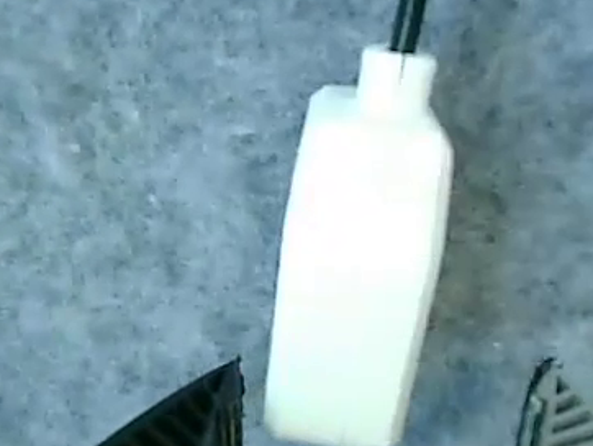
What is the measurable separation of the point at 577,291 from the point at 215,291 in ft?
0.206

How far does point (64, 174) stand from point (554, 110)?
0.080m

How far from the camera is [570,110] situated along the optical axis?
117mm

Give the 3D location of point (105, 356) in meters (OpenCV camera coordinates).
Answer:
(-0.036, 0.025, 0.139)

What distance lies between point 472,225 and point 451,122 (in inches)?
0.70

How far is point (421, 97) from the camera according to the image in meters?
0.100

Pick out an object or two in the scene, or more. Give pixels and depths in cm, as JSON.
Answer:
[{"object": "white plug", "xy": [356, 268], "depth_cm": 10.2}]

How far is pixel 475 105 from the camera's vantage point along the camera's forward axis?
11.7cm

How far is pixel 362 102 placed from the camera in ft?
0.333

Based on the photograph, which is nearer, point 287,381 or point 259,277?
point 287,381

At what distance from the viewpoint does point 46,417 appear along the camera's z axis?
0.476ft

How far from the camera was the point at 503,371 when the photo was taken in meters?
0.133

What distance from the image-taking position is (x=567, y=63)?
0.375 ft

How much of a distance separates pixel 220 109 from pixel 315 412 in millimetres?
50

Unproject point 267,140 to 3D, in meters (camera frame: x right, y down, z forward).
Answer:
(-0.005, -0.013, 0.122)

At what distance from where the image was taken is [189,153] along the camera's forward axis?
0.124 metres

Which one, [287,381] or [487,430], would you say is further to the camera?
[487,430]
